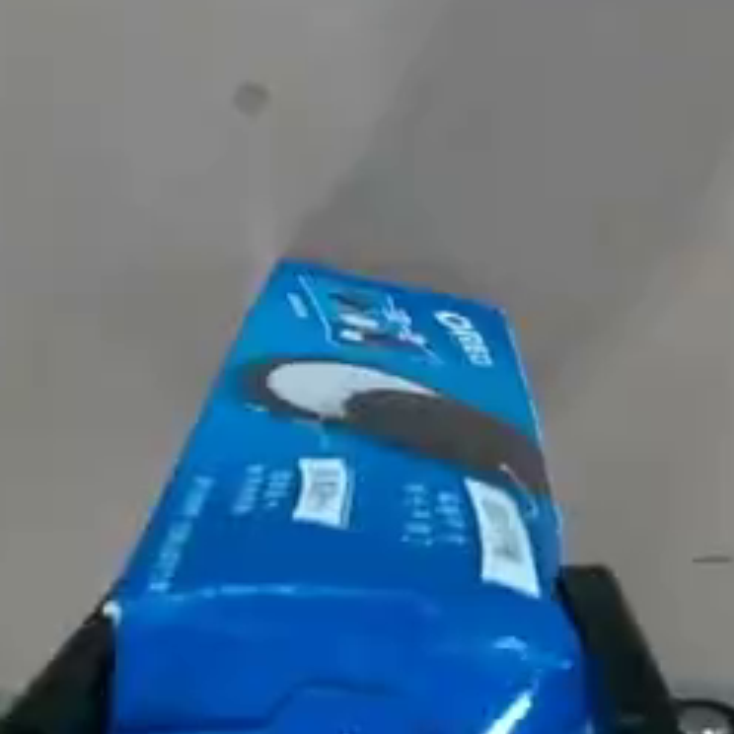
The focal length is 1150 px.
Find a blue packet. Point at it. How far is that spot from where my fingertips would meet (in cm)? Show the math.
Where the fingertips would meet: at (373, 604), depth ≈ 15.6 cm
Blue packet: at (350, 688), depth ≈ 11.7 cm
Forward = object depth - fingertip depth = 11.7 - 15.6 = -3.9 cm
Right of the fingertips ≈ 0.0 cm
Down from the fingertips ≈ -0.5 cm
Total distance = √(forward² + right² + down²) = √((-3.9)² + 0.0² + (-0.5)²) = 3.9 cm
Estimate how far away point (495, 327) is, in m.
0.256
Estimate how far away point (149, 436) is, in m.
0.302
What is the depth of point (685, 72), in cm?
29.7
